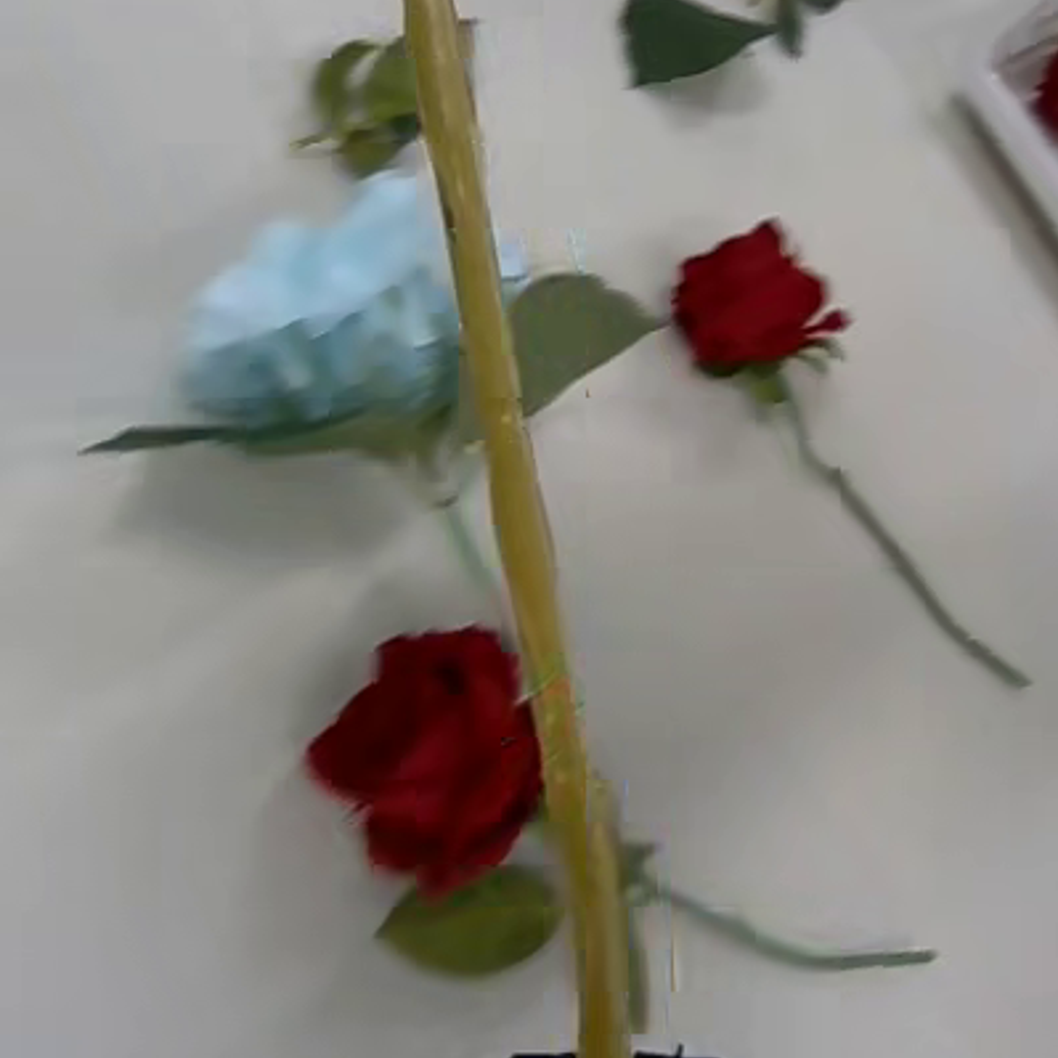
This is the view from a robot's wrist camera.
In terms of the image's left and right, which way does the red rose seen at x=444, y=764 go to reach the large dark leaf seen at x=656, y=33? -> right
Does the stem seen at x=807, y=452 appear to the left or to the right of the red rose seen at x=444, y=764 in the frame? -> right
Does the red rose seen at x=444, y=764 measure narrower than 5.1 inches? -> yes
